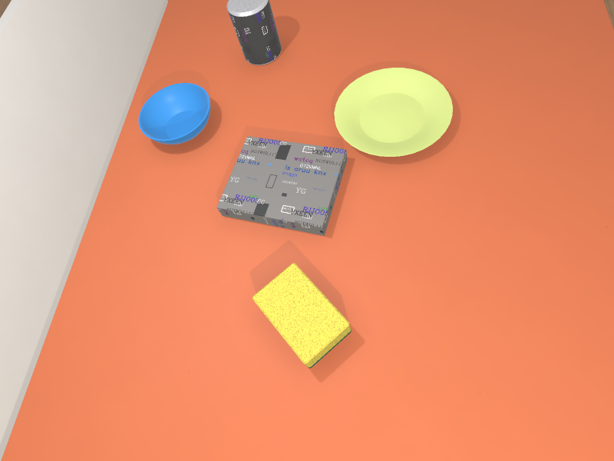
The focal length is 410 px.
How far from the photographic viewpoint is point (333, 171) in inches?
24.05

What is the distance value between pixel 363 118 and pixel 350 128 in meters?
0.035

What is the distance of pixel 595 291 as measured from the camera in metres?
0.501

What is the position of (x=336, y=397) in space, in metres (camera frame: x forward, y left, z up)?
(0.496, -0.036, -0.202)

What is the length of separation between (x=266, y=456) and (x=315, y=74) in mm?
613

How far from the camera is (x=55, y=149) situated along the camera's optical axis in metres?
0.762

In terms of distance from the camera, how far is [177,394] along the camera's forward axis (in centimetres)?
52.9

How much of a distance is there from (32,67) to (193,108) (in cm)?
27.9

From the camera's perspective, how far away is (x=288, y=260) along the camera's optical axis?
0.589 meters

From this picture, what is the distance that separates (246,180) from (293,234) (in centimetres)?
11.4

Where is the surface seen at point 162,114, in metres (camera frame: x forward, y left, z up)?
(0.746, 0.264, 0.212)

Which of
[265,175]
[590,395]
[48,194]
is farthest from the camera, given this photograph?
[48,194]

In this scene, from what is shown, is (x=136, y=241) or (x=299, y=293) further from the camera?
(x=136, y=241)

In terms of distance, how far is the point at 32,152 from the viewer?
2.337 ft

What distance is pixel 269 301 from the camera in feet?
1.721

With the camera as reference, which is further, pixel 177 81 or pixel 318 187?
pixel 177 81

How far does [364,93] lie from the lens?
0.693 metres
